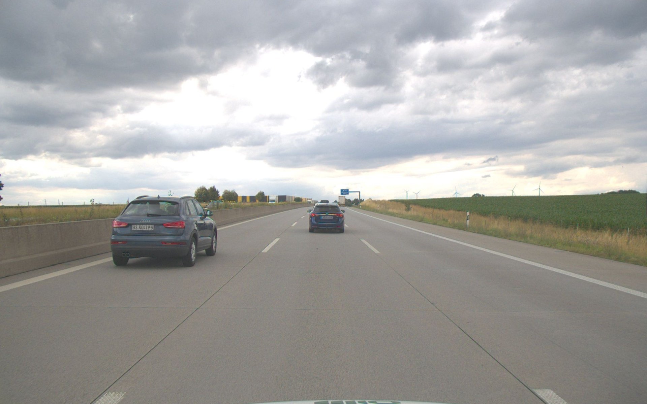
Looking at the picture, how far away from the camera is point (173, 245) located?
35.6 feet

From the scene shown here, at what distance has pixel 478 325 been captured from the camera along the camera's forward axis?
691 centimetres

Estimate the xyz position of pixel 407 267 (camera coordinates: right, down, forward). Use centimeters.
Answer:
(187, 155, 1287)

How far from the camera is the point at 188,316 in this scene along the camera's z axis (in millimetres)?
7219

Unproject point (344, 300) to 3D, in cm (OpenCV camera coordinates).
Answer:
(25, 150, 841)

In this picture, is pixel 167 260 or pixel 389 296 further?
pixel 167 260

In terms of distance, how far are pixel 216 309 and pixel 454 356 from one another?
3580 mm

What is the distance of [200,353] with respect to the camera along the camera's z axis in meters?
5.49

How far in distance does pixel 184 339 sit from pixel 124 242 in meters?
4.35

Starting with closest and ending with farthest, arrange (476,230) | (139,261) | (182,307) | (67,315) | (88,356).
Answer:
(88,356)
(67,315)
(182,307)
(139,261)
(476,230)

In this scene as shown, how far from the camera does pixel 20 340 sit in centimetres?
592

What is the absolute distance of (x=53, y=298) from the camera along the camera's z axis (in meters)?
8.38

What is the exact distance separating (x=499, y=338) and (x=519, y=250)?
12.5 m

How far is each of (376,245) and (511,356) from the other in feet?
46.0

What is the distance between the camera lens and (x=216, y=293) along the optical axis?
9027mm

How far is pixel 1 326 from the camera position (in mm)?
6488

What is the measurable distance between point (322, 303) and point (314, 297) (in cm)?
46

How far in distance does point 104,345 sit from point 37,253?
291 inches

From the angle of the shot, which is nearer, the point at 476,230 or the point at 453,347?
the point at 453,347

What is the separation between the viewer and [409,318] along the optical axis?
724 cm

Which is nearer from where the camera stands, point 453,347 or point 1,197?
point 453,347

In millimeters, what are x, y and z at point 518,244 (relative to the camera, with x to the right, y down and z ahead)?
(7173, 1644, 20604)

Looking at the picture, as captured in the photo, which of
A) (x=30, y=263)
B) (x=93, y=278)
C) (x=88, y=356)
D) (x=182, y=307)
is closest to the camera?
(x=88, y=356)
